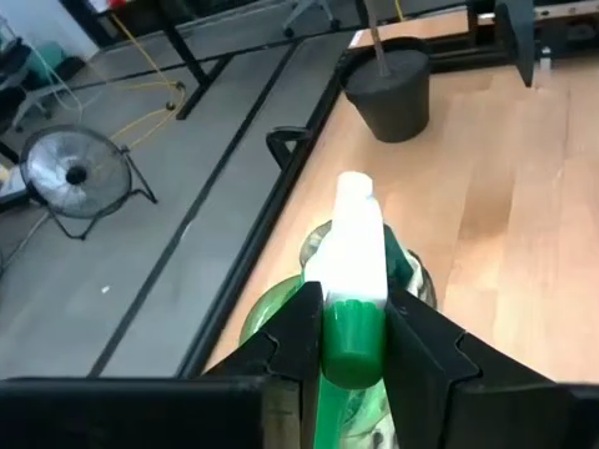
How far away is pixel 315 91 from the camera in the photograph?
2308 mm

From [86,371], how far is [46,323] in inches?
19.31

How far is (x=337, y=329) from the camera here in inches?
3.53

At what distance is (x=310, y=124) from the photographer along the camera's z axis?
0.639 meters

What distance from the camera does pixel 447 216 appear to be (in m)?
0.454

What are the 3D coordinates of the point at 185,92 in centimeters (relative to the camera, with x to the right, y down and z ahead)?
(-83.9, -97.0, 299.8)

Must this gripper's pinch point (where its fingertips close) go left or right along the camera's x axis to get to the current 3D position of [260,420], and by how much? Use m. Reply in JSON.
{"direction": "left", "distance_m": 0.016}

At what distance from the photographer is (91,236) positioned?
2.349 m

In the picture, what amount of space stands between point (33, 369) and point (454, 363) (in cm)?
226.4

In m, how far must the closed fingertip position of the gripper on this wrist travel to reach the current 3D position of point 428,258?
0.346

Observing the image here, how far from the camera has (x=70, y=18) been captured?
4253mm

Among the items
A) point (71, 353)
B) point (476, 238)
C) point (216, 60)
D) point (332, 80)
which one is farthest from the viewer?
point (216, 60)

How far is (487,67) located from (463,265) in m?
0.335

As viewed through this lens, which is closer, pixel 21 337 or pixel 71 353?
pixel 71 353

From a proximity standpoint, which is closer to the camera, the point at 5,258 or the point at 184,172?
the point at 184,172

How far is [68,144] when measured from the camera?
210.4cm

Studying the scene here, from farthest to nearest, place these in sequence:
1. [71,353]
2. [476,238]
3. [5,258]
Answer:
[5,258] > [71,353] > [476,238]

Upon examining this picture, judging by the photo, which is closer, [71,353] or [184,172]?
[71,353]

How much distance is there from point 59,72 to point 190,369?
4711mm

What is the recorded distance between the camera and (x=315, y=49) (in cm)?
263.1

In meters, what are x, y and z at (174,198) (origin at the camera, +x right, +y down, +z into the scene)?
(-0.687, -0.140, 2.238)

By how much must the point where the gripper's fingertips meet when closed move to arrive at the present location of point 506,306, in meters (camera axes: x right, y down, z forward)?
(0.179, 0.056, 0.259)

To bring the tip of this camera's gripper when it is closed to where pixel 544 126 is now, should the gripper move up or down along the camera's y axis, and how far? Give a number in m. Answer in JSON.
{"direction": "up", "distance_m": 0.137}

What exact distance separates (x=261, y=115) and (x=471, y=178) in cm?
206.3

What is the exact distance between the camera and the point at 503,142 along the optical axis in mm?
484

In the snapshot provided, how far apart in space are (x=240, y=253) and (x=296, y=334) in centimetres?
47.2

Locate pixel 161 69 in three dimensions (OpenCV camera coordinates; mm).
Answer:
(-1169, -1320, 3458)
